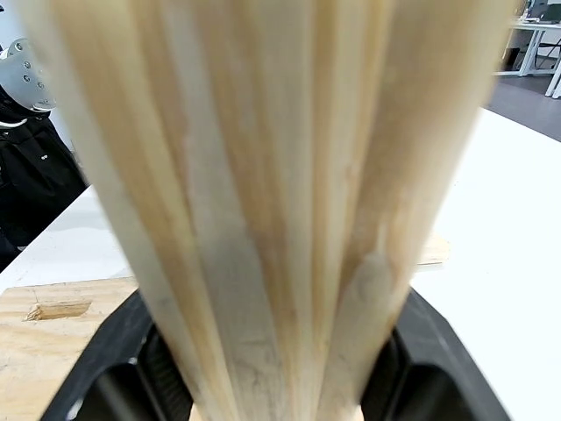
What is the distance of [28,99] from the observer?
0.766 feet

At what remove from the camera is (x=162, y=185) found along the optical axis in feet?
0.15

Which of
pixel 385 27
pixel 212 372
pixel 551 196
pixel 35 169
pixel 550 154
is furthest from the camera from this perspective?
pixel 35 169

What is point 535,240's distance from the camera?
22.8 cm

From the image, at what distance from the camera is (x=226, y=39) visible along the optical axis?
0.04 m

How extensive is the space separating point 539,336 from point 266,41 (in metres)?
0.23

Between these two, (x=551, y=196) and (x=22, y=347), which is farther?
(x=551, y=196)

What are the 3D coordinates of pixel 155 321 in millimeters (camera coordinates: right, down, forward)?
(-26, 20, 58)

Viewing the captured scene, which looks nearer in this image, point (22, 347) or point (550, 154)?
point (22, 347)

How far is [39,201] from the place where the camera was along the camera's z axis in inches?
20.65

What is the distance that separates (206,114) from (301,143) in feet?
0.05

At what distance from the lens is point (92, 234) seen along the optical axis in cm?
27.7

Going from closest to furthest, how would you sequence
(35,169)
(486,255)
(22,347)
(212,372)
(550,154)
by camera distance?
(212,372) → (22,347) → (486,255) → (550,154) → (35,169)

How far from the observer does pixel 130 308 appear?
0.213 feet

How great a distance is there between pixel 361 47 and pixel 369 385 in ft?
0.23

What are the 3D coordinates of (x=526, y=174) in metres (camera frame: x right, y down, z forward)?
(0.291, -0.062, 0.310)

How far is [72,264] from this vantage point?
0.24m

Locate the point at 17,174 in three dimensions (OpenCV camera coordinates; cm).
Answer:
(-48.4, -9.9, 49.5)

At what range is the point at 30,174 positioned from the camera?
51.6 centimetres

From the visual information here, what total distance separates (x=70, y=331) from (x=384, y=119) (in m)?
0.20

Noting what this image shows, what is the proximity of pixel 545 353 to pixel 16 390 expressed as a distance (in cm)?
29.7

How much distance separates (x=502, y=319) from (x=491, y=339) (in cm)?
2.1

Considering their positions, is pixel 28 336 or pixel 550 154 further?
pixel 550 154
